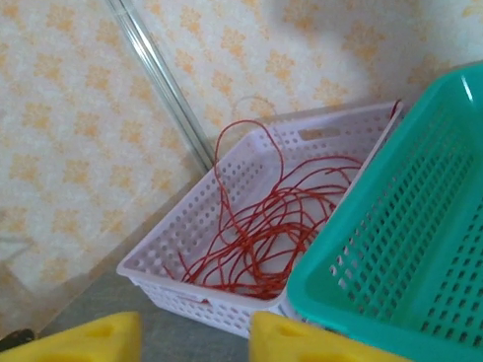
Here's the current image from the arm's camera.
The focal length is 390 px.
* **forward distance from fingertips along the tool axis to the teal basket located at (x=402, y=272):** 19.6 cm
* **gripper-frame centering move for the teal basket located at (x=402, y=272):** right by 17.9 cm / down by 14.0 cm
